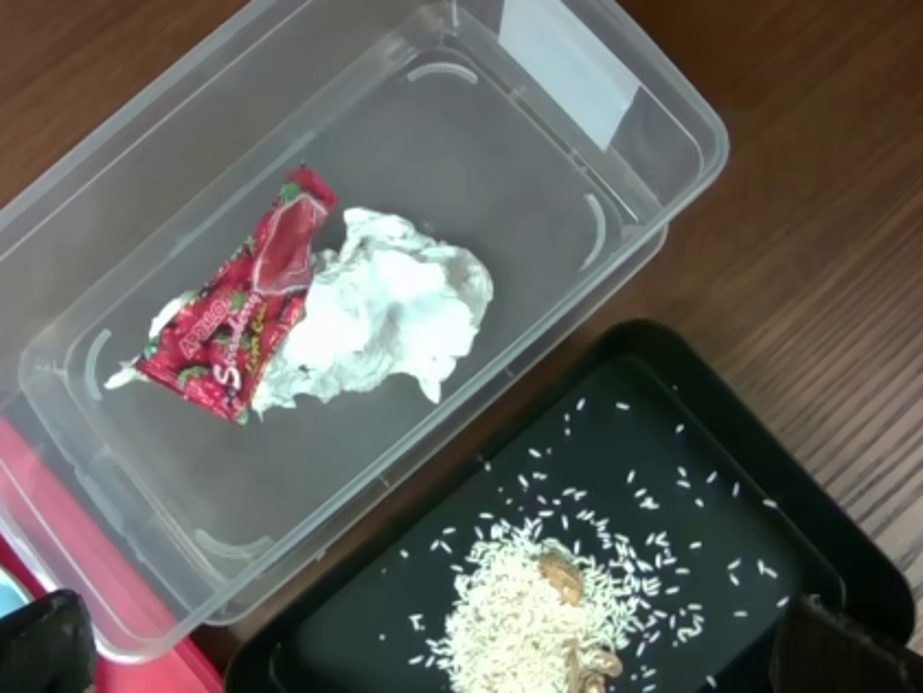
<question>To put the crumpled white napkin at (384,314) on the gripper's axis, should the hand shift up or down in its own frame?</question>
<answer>Down.</answer>
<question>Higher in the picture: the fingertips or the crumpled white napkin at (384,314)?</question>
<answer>The crumpled white napkin at (384,314).</answer>
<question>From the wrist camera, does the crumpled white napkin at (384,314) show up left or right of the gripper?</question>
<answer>Left.</answer>
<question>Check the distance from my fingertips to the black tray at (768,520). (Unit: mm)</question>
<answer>Around 308 mm.</answer>
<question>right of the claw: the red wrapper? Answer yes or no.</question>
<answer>No.</answer>
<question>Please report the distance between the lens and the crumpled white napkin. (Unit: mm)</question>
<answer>Around 356 mm.</answer>
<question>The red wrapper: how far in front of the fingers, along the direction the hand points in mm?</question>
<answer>Around 252 mm.</answer>
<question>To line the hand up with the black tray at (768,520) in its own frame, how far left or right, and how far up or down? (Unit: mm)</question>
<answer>Right by 165 mm / down by 144 mm.</answer>
